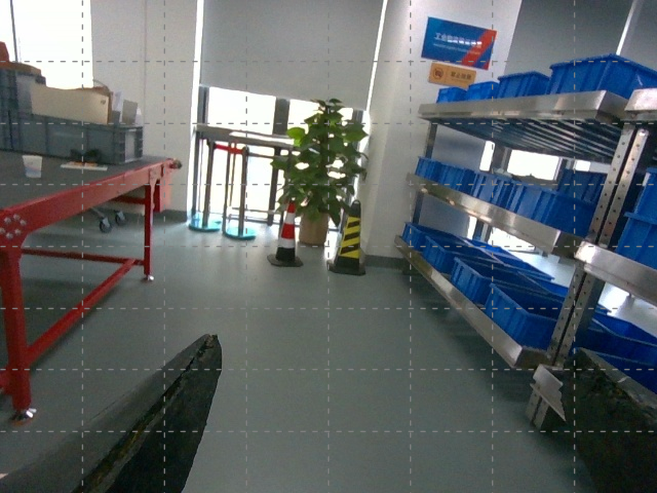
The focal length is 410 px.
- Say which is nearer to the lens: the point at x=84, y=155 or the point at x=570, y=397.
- The point at x=570, y=397
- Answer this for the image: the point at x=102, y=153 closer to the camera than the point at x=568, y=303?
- No
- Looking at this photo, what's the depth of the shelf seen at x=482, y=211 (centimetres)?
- 227 centimetres
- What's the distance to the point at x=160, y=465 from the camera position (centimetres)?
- 8 centimetres
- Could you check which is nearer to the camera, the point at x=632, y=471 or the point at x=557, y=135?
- The point at x=632, y=471
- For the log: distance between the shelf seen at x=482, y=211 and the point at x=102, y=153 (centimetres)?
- 222 centimetres
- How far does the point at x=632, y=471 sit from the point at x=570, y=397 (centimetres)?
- 2 centimetres
